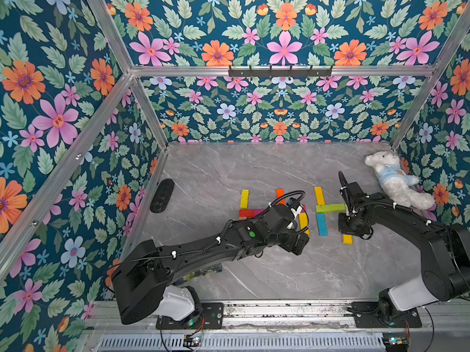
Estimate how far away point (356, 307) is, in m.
0.763
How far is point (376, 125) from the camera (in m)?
1.183
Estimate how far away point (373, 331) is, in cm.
72.4
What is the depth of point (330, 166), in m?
1.142
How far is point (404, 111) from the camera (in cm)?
112.2
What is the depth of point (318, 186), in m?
1.053
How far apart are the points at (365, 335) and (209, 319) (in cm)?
47.0
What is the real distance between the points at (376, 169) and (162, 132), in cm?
100.8
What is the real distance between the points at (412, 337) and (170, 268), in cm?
73.7
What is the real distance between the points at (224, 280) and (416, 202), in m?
0.775
